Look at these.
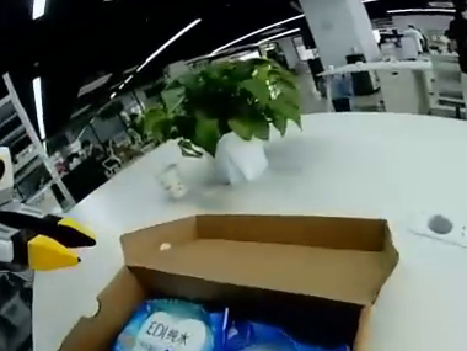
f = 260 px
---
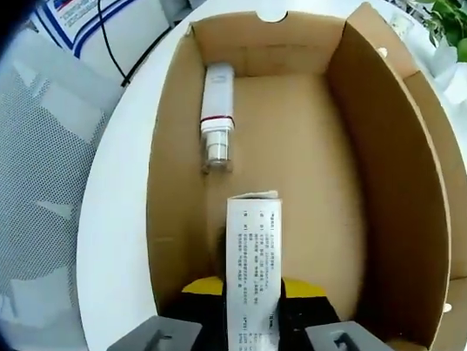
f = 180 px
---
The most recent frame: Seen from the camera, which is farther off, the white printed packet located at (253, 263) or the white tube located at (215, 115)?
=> Probably the white tube.
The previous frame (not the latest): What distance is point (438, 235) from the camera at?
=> It's roughly 26.6 centimeters from the lens.
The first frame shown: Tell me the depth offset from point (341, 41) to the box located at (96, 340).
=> I'd say -430.2 centimeters.
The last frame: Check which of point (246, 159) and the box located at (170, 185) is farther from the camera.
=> The more distant is point (246, 159).
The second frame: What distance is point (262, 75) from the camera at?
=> Around 19.4 centimeters.
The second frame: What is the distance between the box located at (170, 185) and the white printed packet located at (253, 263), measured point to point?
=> About 5.8 centimeters, straight-line.
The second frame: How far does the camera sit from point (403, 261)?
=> Somewhere near 7.9 centimeters.
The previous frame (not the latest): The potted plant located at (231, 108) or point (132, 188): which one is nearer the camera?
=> Closer: the potted plant located at (231, 108)
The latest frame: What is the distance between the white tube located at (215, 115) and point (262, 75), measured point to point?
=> Roughly 9.4 centimeters.
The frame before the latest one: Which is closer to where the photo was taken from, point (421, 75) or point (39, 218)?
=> point (39, 218)
